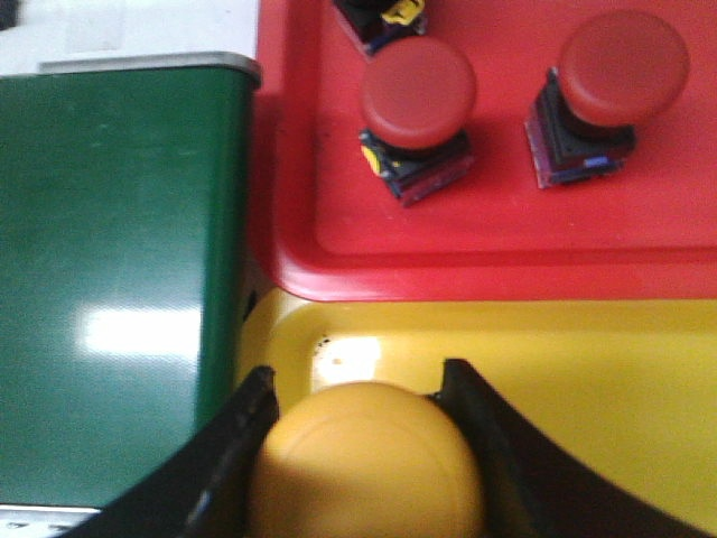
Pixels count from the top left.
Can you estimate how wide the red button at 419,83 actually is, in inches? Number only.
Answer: 1.4
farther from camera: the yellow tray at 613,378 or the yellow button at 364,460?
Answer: yellow tray
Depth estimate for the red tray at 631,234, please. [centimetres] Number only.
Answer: 23.1
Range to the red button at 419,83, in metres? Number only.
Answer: 0.174
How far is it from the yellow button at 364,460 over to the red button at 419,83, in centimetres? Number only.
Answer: 12.4
